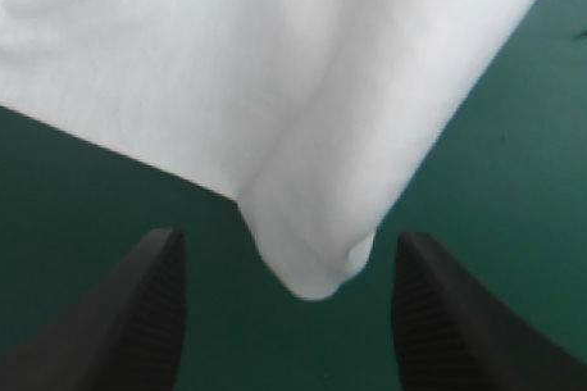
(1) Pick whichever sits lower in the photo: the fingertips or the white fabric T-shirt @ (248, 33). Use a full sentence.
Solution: The fingertips are lower in the photo.
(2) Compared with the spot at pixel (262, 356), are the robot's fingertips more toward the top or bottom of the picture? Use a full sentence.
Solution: The robot's fingertips are nearer the top of the picture than the spot at pixel (262, 356).
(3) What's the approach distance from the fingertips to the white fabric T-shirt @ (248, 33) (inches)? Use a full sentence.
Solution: Only counting the approach direction, the white fabric T-shirt @ (248, 33) is forward of the fingertip plane by 2.0 in.
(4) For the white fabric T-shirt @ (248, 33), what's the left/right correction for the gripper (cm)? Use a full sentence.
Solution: I need to move sideways to line up with the white fabric T-shirt @ (248, 33), and the move is 1.0 cm to the left.
